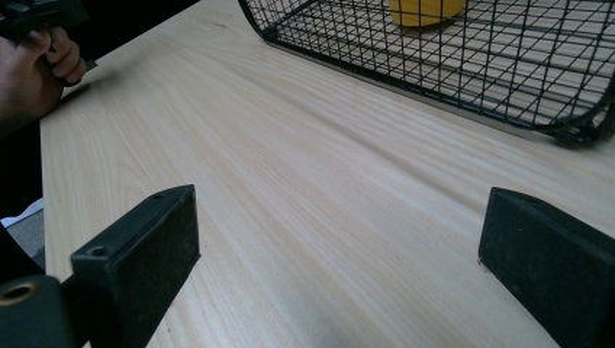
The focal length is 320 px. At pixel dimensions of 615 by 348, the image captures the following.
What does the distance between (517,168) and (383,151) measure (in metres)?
0.068

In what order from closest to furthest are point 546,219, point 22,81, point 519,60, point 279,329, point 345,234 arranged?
1. point 546,219
2. point 279,329
3. point 345,234
4. point 519,60
5. point 22,81

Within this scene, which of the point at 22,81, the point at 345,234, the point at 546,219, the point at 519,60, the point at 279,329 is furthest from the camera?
the point at 22,81

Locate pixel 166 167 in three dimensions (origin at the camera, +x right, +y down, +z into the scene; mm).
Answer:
(-111, -5, 248)

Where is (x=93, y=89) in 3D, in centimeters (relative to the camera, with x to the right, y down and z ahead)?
(-29.2, -11.6, 42.8)

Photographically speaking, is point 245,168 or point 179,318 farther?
point 245,168

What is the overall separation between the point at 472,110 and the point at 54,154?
0.389m

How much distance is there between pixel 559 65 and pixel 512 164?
0.270ft

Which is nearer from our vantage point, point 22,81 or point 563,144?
point 563,144

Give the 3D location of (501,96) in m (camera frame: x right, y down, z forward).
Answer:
(0.115, -0.046, 0.185)

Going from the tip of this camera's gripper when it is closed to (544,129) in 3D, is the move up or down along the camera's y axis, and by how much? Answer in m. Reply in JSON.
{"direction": "up", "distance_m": 0.028}

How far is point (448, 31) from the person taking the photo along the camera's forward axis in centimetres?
24.8

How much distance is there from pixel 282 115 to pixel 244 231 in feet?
0.340

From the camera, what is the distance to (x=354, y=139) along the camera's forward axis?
0.202 meters

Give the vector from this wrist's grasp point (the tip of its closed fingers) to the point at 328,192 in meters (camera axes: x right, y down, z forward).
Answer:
(0.003, 0.004, 0.068)

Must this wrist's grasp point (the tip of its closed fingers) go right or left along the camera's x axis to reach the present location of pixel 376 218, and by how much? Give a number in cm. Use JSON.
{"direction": "right", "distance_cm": 2.6}

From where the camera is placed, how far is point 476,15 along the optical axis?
0.248 m

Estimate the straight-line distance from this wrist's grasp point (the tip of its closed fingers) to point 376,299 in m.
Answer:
0.055

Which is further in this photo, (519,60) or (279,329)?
(519,60)

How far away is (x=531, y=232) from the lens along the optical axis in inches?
2.93

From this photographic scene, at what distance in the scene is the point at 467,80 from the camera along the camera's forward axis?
204 millimetres

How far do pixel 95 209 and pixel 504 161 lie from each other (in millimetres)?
277

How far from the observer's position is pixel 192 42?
0.431 metres

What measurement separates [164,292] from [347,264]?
3.59 inches

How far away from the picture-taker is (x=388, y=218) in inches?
6.19

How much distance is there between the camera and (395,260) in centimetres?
14.2

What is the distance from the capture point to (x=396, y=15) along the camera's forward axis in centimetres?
27.7
